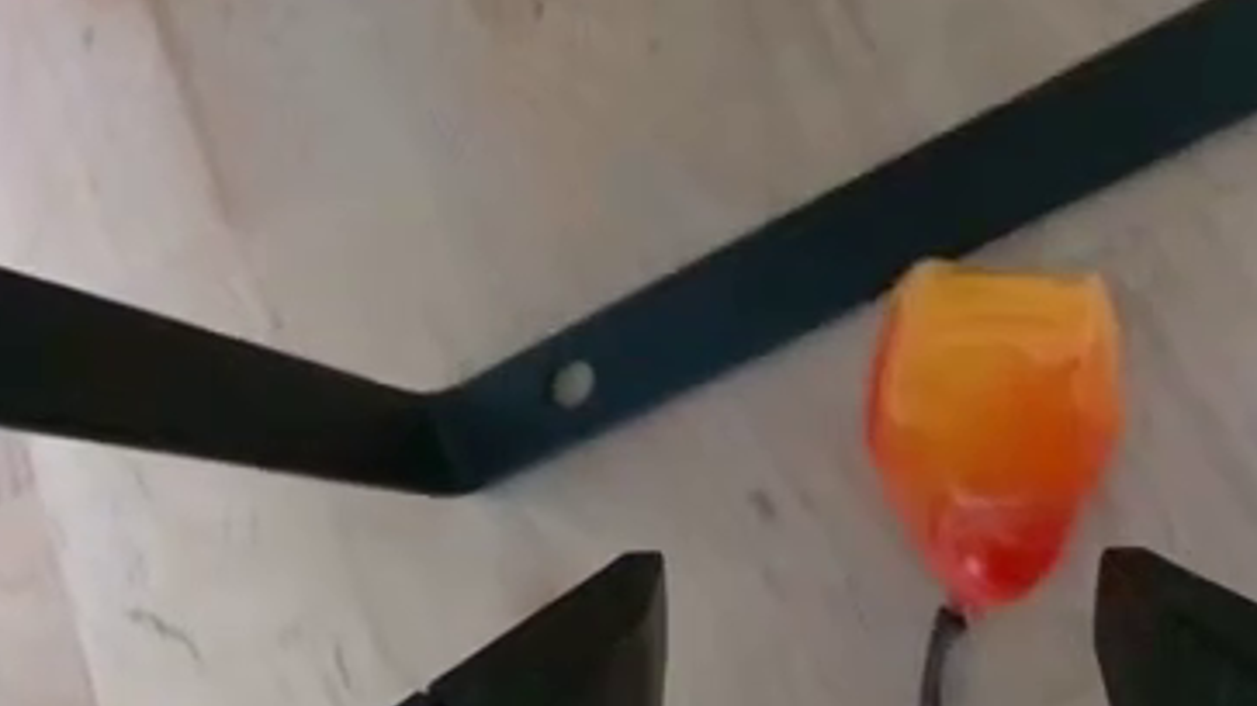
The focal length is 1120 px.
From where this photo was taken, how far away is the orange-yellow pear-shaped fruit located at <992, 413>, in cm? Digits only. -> 10.6
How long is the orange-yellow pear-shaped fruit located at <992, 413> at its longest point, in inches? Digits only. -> 1.4
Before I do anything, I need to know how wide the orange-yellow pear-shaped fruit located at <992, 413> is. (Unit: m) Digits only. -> 0.024
